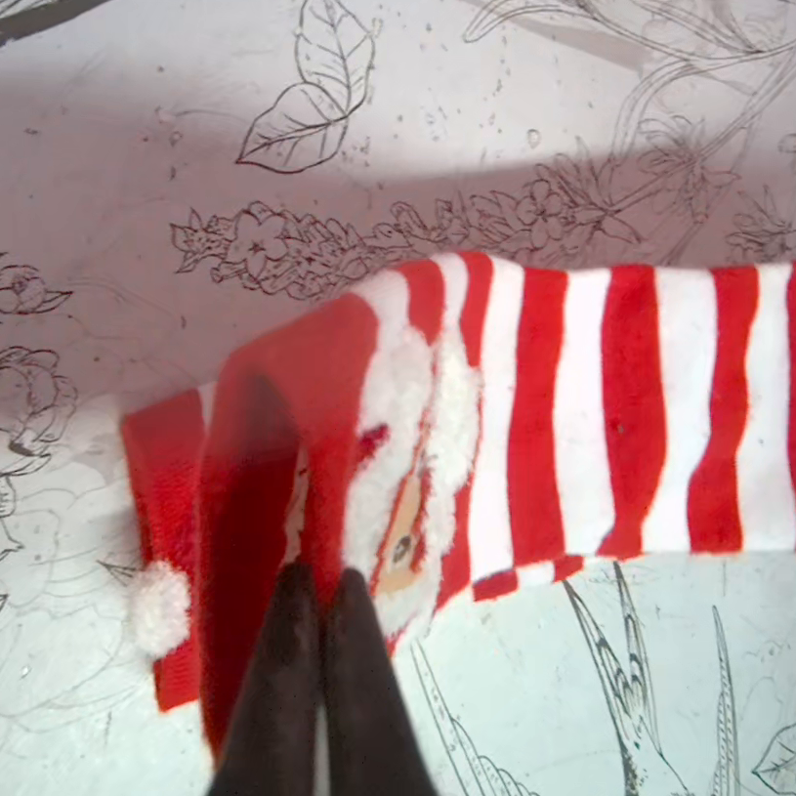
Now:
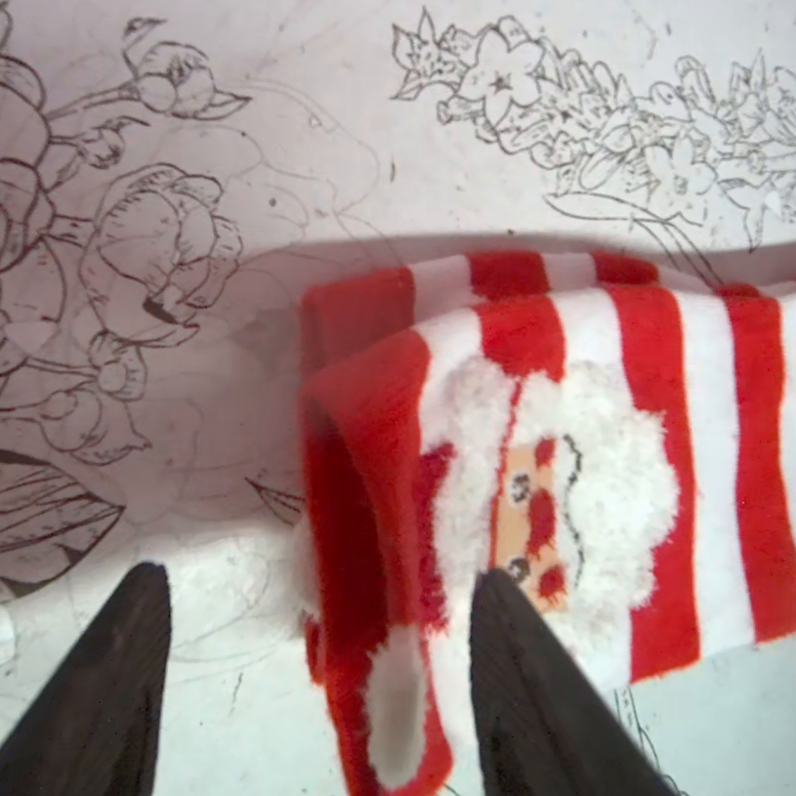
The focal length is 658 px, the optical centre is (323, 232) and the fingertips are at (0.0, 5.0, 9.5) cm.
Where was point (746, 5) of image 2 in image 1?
[439, 158]
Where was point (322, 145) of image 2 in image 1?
[128, 313]
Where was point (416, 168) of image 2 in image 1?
[200, 317]
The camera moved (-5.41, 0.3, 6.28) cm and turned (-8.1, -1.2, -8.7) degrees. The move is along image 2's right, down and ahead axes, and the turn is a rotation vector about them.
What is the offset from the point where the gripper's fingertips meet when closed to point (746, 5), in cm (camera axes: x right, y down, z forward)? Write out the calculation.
In image 1: (439, 158)
Lens distortion: small
With the camera's turn undone = (439, 158) rotated by (8.1, 1.2, 8.7) degrees = (474, 82)
Shift in x = 474 − 746 = -272 px
Pixels from centre = 474 − 323 = 151 px
Depth = (focal length × move right − pixels from centre × move ahead) / shift = (658 × (-5.41) − 151 × 6.28) / (-272) = (-3559.78 − 948.28) / (-272) = -4508.06 / (-272) = 16.6 cm
Right of the camera ≈ 10.7 cm
Down from the camera ≈ -5.4 cm
Offset = (right, down, depth) − fingertips = (10.7, -5.4, 16.6) − (0.0, 5.0, 9.5) = (10.7, -10.4, 7.1) cm
Between the fingers? no
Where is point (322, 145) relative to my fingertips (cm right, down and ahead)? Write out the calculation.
In image 1: (128, 313)
Lens distortion: small
With the camera's turn undone = (128, 313) rotated by (8.1, 1.2, 8.7) degrees = (141, 191)
Shift in x = 141 − 322 = -181 px
Pixels from centre = 141 − 323 = -182 px
Depth = (focal length × move right − pixels from centre × move ahead) / shift = (658 × (-5.41) − (-182) × 6.28) / (-181) = (-3559.78 − (-1142.96)) / (-181) = -2416.82 / (-181) = 13.4 cm
Right of the camera = (x − centre x) × depth / focal length = (322 − 323) × 13.4 / 658 = 0.0 cm
Down from the camera = (y − centre y) × depth / focal length = (145 − 232) × 13.4 / 658 = -1.8 cm
Offset = (right, down, depth) − fingertips = (0.0, -1.8, 13.4) − (0.0, 5.0, 9.5) = (0.0, -6.8, 3.9) cm
Between the fingers? no
